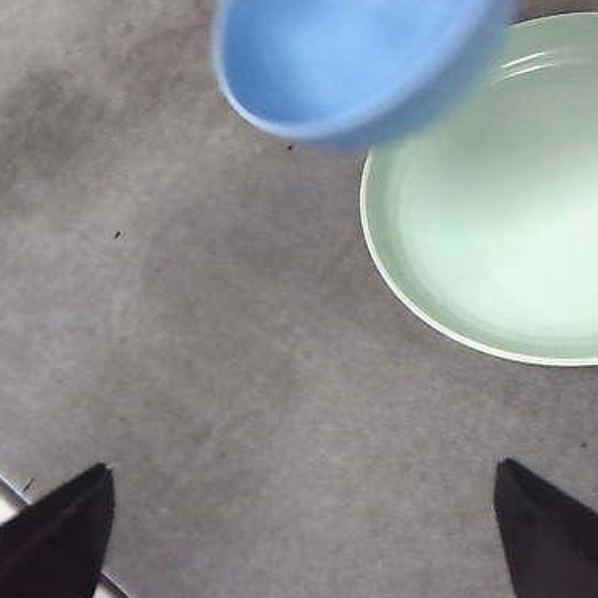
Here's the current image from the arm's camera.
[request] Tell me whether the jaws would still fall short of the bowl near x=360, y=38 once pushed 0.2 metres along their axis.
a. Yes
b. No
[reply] a
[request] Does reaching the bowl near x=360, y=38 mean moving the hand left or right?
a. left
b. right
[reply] b
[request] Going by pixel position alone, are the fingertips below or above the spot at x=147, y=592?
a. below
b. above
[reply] b
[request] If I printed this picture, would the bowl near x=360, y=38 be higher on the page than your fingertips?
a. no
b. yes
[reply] b
